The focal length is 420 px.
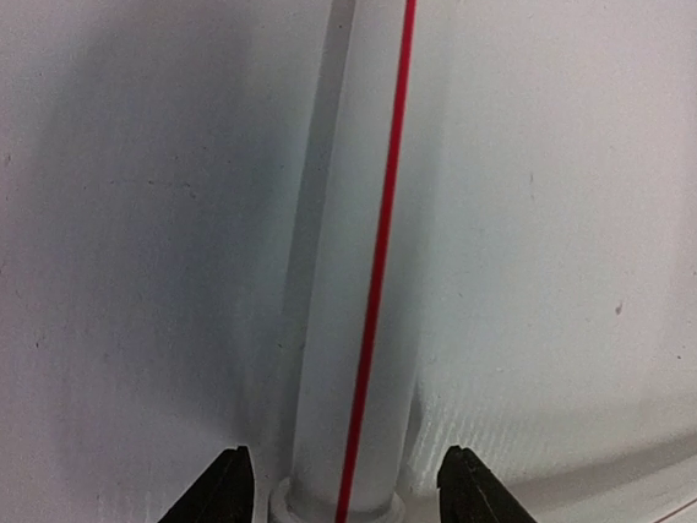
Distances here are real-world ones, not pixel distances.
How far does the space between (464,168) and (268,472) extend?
10.3 centimetres

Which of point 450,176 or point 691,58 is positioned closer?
point 450,176

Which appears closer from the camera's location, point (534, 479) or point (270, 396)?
point (270, 396)

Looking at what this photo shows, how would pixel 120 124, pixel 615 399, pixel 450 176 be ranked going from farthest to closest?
1. pixel 615 399
2. pixel 450 176
3. pixel 120 124

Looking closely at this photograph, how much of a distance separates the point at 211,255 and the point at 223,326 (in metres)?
0.02

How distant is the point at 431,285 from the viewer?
0.11 m

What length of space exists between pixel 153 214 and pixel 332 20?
0.07m

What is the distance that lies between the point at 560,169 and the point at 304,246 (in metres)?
0.09

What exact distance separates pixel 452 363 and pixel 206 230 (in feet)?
0.25

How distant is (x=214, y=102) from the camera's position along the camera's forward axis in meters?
0.10

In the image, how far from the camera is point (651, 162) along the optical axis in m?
0.14

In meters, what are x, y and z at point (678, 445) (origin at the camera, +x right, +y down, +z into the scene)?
(0.169, 0.095, 0.154)

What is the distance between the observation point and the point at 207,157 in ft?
0.32

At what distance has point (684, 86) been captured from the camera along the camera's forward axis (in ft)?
0.47

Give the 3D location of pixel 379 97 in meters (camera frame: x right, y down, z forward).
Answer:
(0.007, -0.040, 0.096)

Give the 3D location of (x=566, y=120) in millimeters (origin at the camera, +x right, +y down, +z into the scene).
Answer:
(75, -48, 124)

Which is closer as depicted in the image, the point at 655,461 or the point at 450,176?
the point at 450,176

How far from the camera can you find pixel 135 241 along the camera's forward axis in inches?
3.73

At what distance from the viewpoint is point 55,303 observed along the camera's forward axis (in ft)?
0.29

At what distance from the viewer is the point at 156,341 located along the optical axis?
9.7 cm

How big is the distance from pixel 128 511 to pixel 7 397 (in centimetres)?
4.8

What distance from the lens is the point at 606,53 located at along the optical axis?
0.426 ft

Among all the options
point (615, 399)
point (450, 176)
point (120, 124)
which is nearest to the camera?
point (120, 124)
